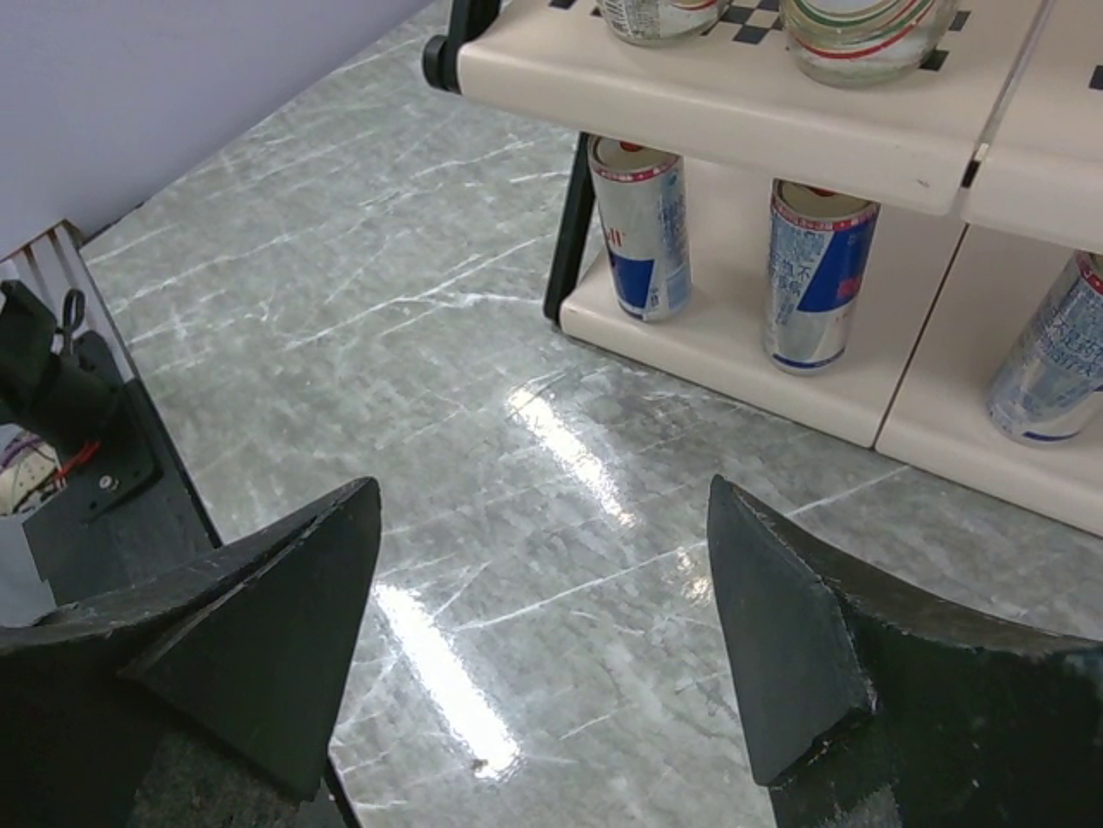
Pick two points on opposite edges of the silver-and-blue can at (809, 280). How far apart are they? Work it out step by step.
Physical size ≈ 4.8 cm
Edges: (769, 272), (858, 290)
Size in pixels = √((858 - 769)² + (290 - 272)²) = 91 px
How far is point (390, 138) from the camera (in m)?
0.677
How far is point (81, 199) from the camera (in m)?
0.731
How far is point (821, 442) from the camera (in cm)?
43.3
